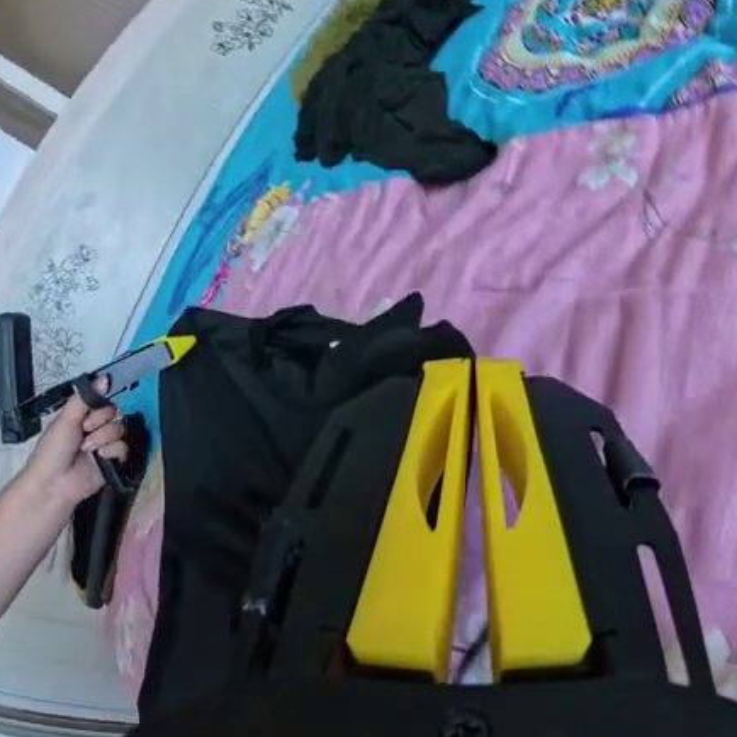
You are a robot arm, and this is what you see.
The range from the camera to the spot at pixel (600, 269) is 26.6 centimetres.
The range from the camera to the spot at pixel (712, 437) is 18.3 centimetres.
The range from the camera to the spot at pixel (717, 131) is 23.4 centimetres.
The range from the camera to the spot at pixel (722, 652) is 14.5 centimetres.
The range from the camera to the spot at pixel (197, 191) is 130.9 centimetres.
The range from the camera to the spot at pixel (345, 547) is 7.4 centimetres.
